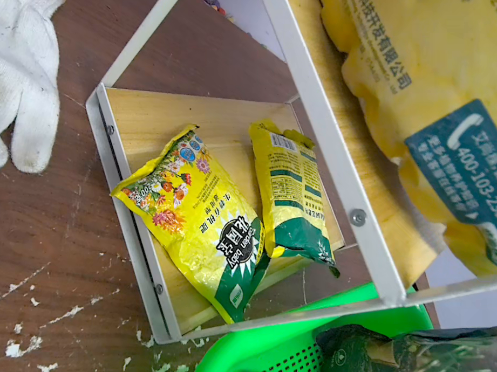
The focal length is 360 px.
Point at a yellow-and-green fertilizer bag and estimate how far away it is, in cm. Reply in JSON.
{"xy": [181, 193], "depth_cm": 28.3}
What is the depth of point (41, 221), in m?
0.264
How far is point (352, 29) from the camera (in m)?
0.172
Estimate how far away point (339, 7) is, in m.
0.179
